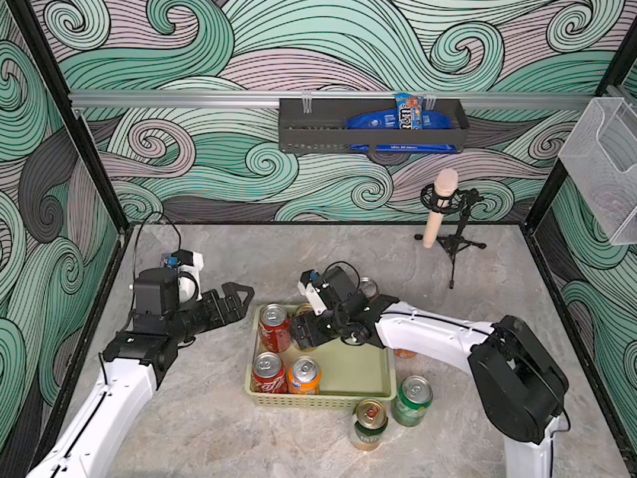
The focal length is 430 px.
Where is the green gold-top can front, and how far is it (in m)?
(371, 416), 0.772 m
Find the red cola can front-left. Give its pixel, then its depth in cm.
(269, 367), 83.0 cm
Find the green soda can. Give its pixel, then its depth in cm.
(412, 406), 79.2 cm
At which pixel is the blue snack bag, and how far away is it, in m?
(434, 120), 0.939 m
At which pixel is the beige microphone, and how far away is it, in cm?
(447, 180), 91.7 cm
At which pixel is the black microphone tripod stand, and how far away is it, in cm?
(455, 208), 94.9 cm
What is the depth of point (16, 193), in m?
0.834
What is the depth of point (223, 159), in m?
1.125
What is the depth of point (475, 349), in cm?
52.8
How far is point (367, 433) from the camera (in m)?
0.760
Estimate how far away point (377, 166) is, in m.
1.148
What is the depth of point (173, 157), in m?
1.112
